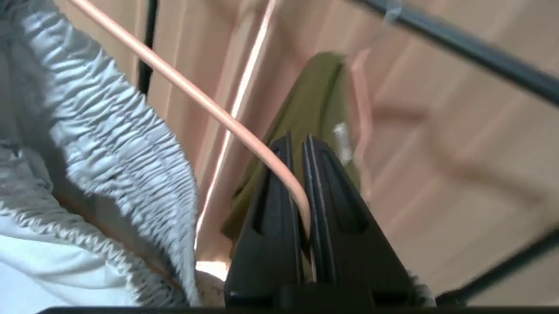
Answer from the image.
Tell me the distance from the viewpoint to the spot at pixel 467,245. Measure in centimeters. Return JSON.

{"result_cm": 60.3}

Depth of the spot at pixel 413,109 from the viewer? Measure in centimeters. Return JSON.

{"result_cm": 53.5}

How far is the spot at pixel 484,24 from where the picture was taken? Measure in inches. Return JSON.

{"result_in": 16.7}

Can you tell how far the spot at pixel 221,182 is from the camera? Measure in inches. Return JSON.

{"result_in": 34.9}

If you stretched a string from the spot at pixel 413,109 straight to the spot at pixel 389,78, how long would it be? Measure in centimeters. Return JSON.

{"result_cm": 8.2}

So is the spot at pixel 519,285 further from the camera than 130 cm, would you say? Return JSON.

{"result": false}

